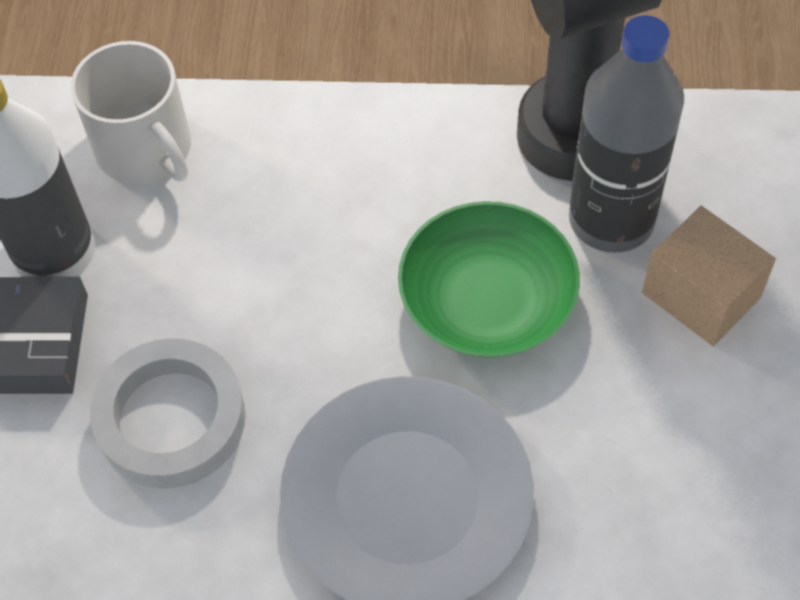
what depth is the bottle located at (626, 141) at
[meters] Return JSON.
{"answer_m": 0.959}

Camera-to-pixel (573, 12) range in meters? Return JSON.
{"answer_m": 0.947}

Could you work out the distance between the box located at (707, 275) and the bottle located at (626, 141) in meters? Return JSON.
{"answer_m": 0.121}

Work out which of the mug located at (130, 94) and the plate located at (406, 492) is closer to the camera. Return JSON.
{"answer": "plate"}

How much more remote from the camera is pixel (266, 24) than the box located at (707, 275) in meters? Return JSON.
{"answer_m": 1.164}

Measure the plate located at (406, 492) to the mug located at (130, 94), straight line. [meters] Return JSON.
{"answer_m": 0.420}

